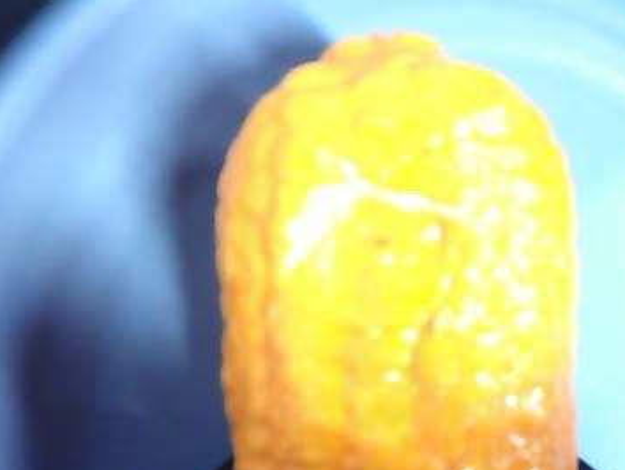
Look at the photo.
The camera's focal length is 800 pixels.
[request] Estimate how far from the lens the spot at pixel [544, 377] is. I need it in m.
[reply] The z-distance from the camera to the spot at pixel [544, 377] is 0.084 m.
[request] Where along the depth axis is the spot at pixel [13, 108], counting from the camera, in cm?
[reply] The spot at pixel [13, 108] has a depth from the camera of 13.8 cm.
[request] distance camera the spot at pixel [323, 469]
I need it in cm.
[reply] The spot at pixel [323, 469] has a depth from the camera of 8.2 cm.
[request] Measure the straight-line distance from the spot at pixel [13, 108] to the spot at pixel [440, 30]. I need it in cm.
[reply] As the crow flies, the spot at pixel [13, 108] to the spot at pixel [440, 30] is 8.0 cm.
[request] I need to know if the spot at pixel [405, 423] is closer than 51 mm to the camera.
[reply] no
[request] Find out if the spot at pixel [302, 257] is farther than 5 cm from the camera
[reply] yes
